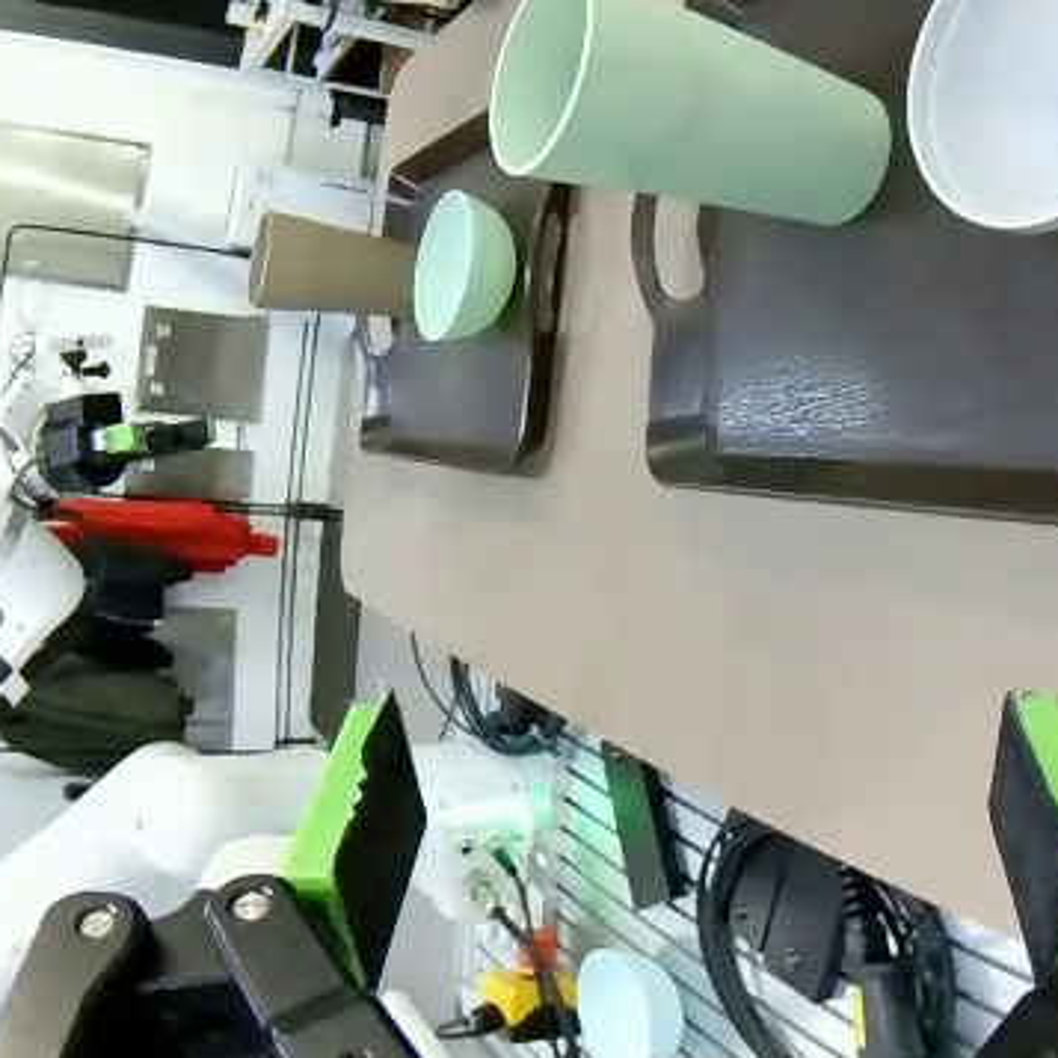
Which way must the white bowl at (x=1053, y=60) move to reach the pale green cup at (x=620, y=90), left or right?
left

If you use the mint-green bowl at (x=469, y=253) as a reference, is the white bowl at (x=1053, y=60) on the left or the right in the photo?
right

The mint-green bowl at (x=469, y=253) is where the pale green cup at (x=620, y=90) needs to go. Does it have to move closer to the camera or farther from the camera?
farther

